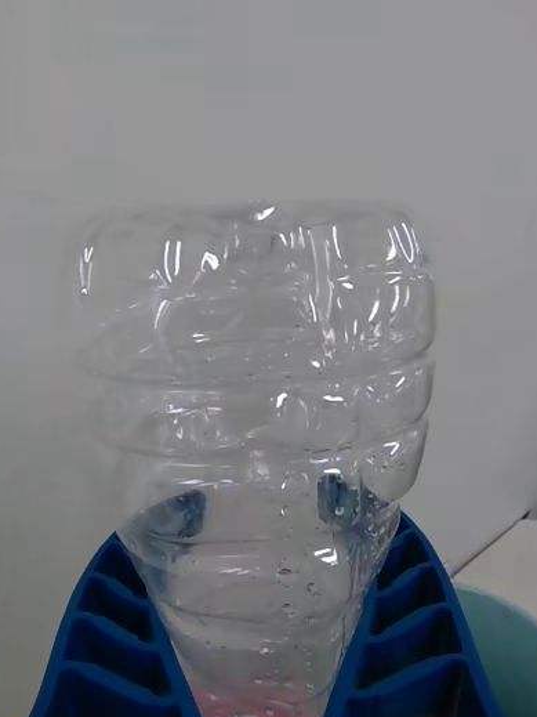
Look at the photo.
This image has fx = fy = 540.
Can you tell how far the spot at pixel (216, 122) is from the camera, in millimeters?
201 millimeters

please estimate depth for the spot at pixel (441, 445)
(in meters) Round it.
0.48 meters

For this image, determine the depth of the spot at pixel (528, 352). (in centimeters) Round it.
53 centimeters

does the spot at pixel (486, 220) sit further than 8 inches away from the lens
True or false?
true

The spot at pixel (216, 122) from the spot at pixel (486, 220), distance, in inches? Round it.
9 inches

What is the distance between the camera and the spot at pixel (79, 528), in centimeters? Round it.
25 centimeters

